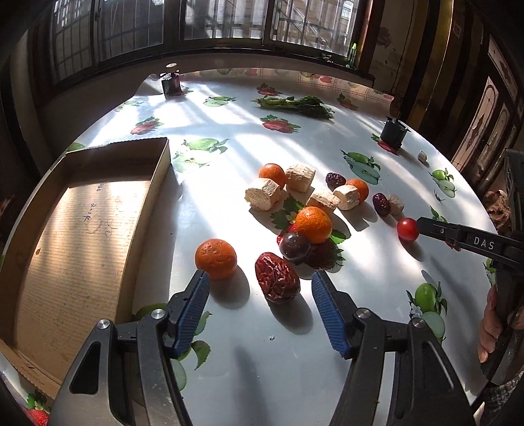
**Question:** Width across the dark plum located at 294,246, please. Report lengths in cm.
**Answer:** 2.6

